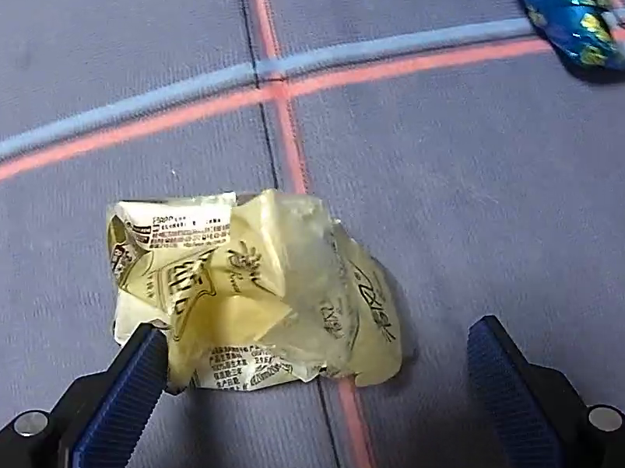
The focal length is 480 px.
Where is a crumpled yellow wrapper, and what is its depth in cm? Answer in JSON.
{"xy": [252, 304], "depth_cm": 10.7}
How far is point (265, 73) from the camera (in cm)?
16.6
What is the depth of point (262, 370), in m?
0.121
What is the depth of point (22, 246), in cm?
14.7
